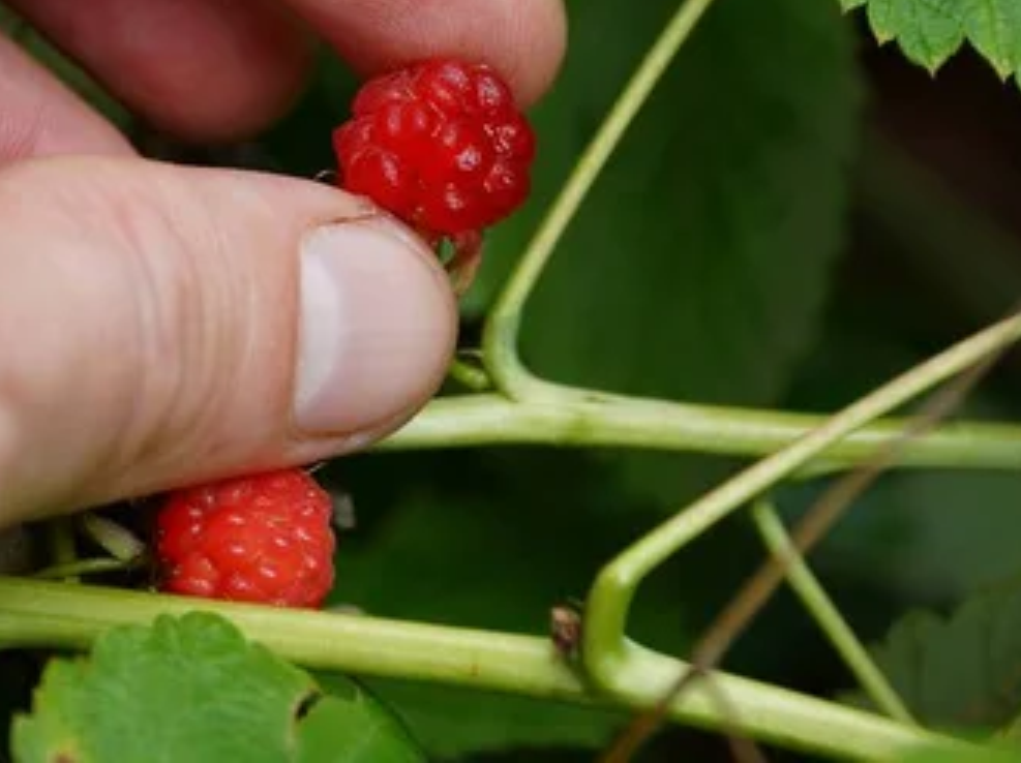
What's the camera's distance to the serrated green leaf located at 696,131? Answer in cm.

33.2 centimeters

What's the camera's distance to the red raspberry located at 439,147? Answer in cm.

25.2 centimeters

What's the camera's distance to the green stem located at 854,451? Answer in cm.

26.1 centimeters

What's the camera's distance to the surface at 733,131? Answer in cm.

33.2 centimeters

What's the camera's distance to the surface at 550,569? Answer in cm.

33.1 centimeters

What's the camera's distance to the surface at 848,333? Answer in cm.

38.2 centimeters

